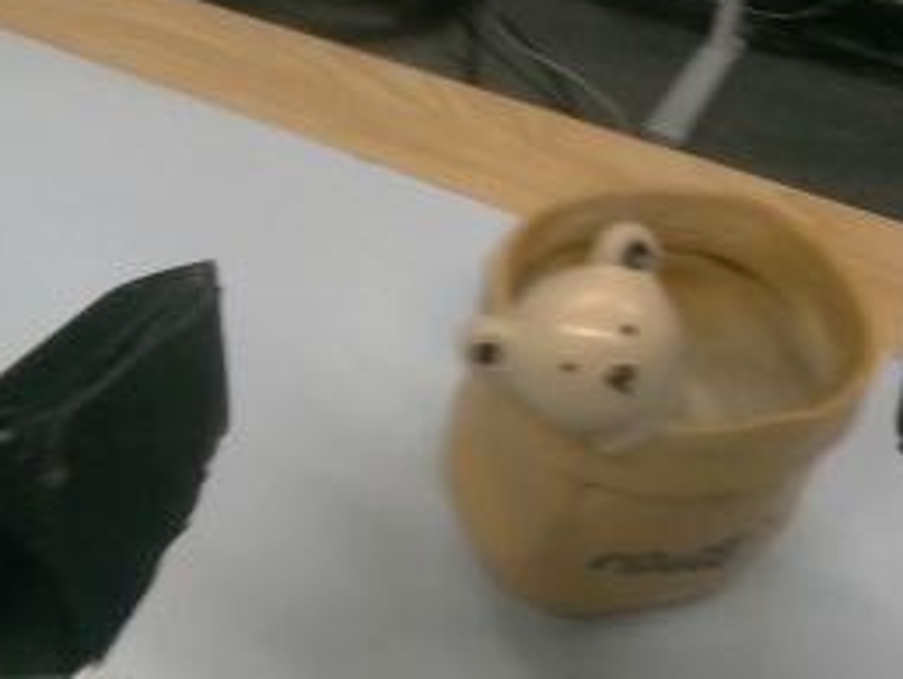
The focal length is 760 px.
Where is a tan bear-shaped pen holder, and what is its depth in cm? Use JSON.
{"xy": [670, 337], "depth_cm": 11.9}
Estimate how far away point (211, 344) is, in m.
0.083
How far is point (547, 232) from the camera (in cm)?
16.4
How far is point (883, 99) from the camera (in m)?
1.553
